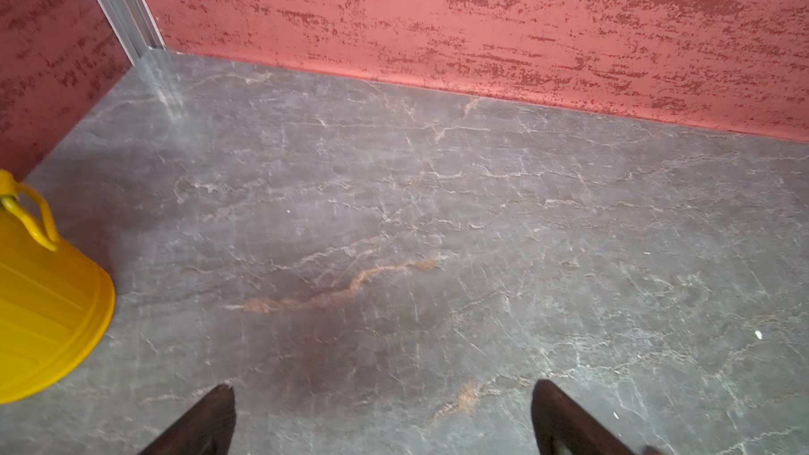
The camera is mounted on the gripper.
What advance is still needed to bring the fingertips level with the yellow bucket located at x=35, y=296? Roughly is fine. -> 7 cm.
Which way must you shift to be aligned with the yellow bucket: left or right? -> Left.
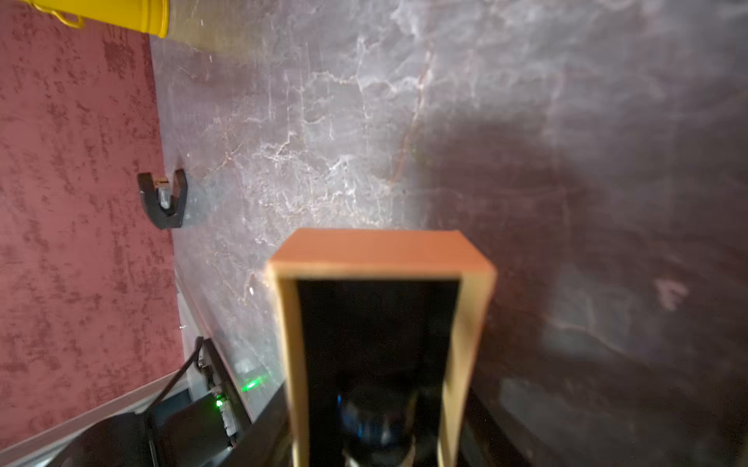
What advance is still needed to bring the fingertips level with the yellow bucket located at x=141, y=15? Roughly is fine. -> 26 cm.
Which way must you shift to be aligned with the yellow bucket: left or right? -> Left.
